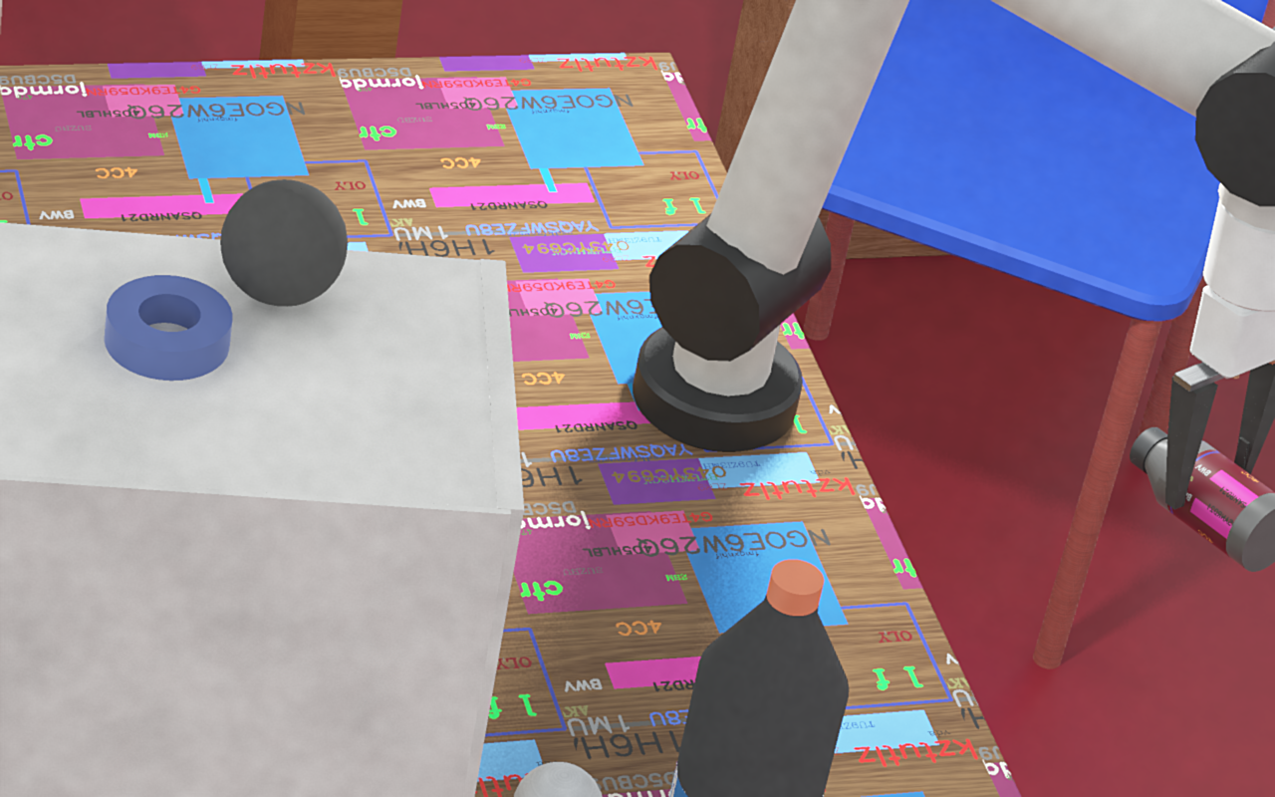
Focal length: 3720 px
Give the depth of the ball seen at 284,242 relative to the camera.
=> 1.92 m
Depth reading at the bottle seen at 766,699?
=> 2.10 m
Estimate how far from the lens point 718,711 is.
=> 2.11 m
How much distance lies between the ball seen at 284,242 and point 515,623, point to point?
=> 0.62 m
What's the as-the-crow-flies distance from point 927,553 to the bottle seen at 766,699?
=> 1.70 m
